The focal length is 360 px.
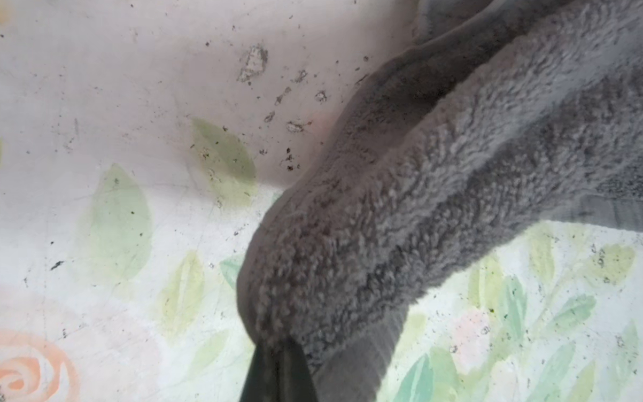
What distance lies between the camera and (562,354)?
0.929 ft

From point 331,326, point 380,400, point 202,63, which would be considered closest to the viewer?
point 331,326

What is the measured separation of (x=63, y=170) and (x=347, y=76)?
133 mm

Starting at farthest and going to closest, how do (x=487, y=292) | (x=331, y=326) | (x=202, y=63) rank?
(x=487, y=292)
(x=202, y=63)
(x=331, y=326)

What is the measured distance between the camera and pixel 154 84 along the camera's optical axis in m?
0.141

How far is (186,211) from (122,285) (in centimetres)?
4.0

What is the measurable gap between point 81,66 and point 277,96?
83 mm

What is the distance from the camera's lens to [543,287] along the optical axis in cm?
26.5

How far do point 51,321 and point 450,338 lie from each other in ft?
0.694

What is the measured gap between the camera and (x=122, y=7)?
131 millimetres

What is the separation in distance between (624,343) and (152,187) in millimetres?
353

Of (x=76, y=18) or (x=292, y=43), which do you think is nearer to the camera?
(x=76, y=18)

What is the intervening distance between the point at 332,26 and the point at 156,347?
16.3cm

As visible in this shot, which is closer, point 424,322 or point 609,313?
point 424,322

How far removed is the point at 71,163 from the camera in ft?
0.440

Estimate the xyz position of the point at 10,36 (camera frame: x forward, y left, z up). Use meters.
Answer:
(0.117, 0.118, 0.058)

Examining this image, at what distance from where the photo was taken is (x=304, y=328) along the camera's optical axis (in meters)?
0.100

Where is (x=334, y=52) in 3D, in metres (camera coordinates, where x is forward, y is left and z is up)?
(0.173, -0.006, 0.069)

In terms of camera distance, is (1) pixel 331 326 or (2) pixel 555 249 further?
(2) pixel 555 249

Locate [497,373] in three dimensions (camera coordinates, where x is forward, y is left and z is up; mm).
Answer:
(259, -110, -101)

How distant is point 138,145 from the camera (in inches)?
5.65

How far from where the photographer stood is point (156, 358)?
164 millimetres

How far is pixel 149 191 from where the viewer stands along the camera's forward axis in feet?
0.489
